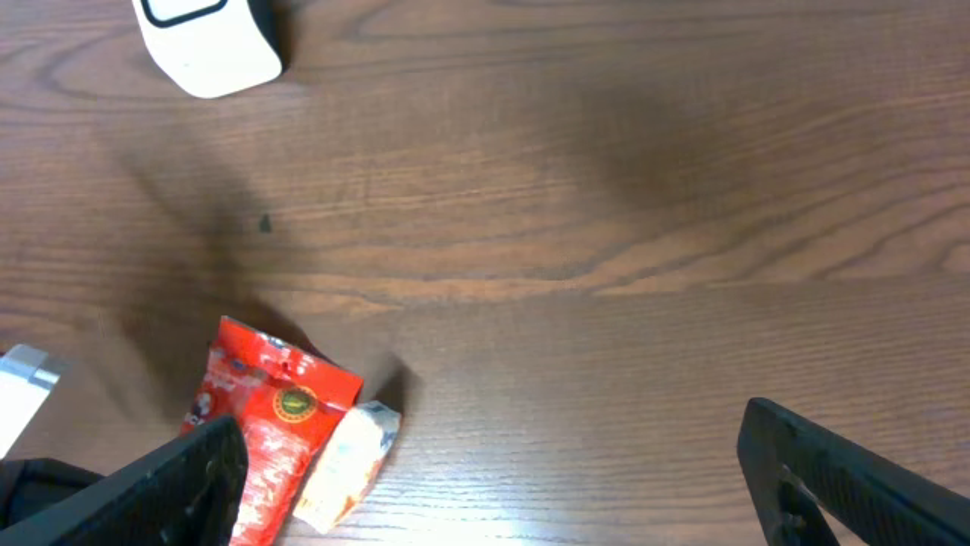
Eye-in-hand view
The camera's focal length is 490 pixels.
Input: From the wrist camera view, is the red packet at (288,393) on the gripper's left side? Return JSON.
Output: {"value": true}
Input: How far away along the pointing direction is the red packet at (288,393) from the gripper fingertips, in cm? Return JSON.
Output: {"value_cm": 20.3}
